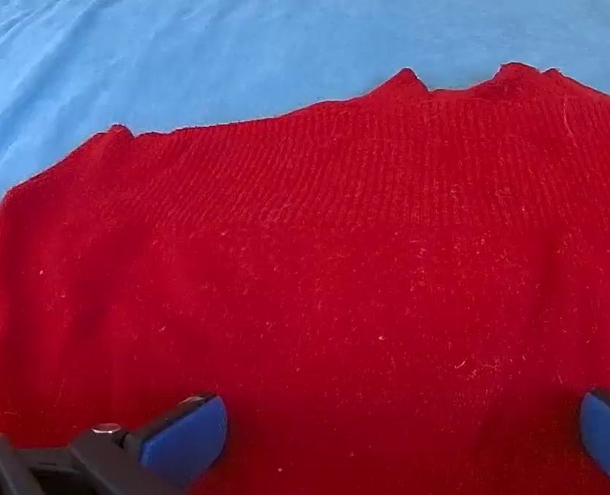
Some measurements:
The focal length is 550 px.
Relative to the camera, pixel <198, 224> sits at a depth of 18cm.
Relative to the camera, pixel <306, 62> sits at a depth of 27cm.
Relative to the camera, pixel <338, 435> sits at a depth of 12cm.
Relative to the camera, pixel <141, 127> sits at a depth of 25cm.
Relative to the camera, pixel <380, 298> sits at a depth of 15cm.
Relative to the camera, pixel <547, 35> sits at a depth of 27cm.
